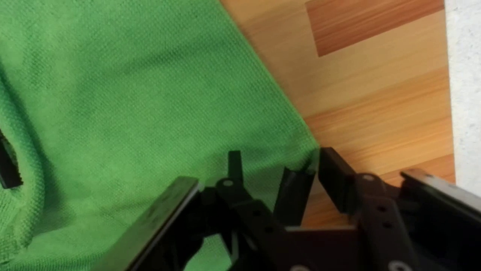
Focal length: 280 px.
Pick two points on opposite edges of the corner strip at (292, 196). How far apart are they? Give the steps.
Real span ≈ 2.0 cm
Edge pixels: (278, 192), (307, 201)
Span in pixels = sqrt((307 - 278)^2 + (201 - 192)^2) = 30 px
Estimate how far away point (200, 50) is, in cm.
15.2
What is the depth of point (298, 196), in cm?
17.0
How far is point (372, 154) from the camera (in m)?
0.181
